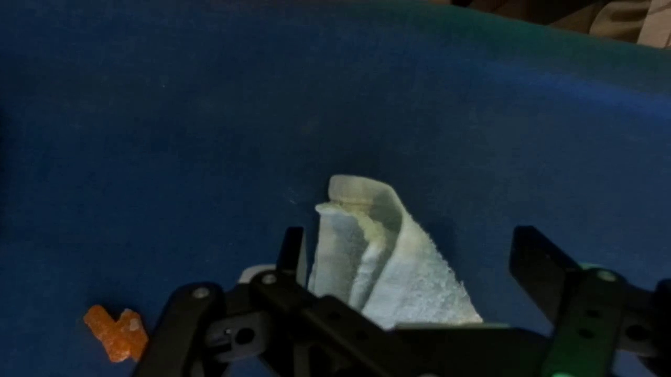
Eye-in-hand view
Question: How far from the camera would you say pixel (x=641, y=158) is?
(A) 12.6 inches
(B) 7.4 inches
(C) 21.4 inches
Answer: (B)

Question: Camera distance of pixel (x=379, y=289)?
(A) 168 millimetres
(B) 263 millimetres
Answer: (A)

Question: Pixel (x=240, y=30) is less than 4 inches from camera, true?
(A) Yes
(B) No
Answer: (B)

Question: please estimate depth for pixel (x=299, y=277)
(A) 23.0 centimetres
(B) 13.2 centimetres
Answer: (B)

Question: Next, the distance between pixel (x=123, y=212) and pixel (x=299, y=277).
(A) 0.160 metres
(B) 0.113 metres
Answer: (B)

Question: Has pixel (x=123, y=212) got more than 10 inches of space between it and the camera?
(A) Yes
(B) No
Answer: (B)

